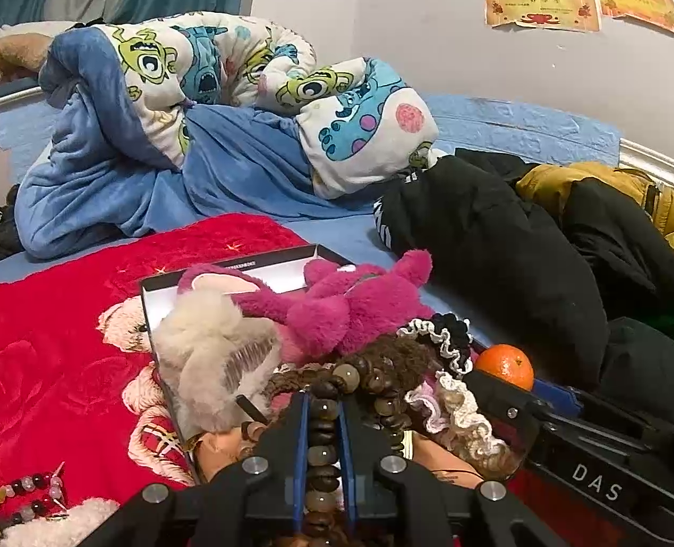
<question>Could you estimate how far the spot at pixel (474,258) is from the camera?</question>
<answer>329 millimeters</answer>
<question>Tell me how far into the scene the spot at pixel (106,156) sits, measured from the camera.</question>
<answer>536 millimeters</answer>
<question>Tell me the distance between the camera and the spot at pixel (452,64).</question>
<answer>854 millimeters</answer>
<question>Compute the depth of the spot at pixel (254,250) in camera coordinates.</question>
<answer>475 millimeters</answer>
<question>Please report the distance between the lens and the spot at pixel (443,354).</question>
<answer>164 millimeters</answer>
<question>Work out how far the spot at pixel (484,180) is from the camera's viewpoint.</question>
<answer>351 millimeters</answer>
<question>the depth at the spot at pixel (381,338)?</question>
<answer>159 millimeters</answer>
